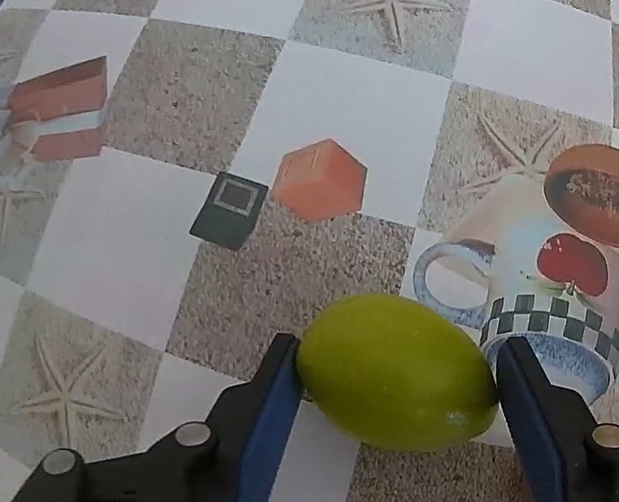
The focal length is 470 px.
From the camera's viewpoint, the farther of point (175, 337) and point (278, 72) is point (278, 72).
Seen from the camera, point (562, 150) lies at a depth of 15 cm.
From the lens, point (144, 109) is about 17 cm away.
